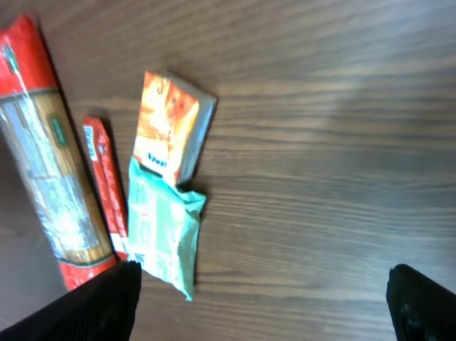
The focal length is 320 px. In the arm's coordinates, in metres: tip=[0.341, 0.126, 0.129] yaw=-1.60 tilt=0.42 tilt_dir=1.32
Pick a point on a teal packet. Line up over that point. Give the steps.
Teal packet: at (164, 208)
Spot straight below the gripper: (348, 153)
Error right in the image ≈ -0.140 m
Error up in the image ≈ -0.061 m
Image right, in the arm's axes = (cos(yaw), sin(yaw)) = (cos(-1.60), sin(-1.60)) = (-0.029, -1.000)
Image up, in the arm's axes = (-sin(yaw), cos(yaw)) = (1.000, -0.029)
Move = error right × image right + error up × image up = -0.140 × (-0.029, -1.000) + (-0.061) × (1.000, -0.029) = (-0.057, 0.142) m
Goal = tip + move = (0.341, 0.126) + (-0.057, 0.142) = (0.284, 0.268) m
Length of the move = √((-0.057)² + 0.142²) = 0.153 m
Already lined up (within 0.02 m)? 0.153 ≥ 0.02, so no
